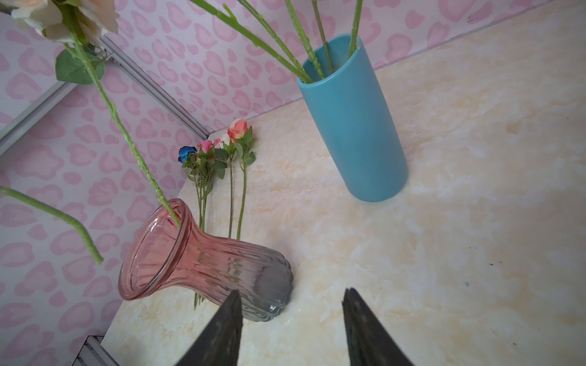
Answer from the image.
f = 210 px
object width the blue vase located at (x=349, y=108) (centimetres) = 8.2
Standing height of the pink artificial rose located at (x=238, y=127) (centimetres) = 5.8
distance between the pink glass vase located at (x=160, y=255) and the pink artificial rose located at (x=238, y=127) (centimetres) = 47.3
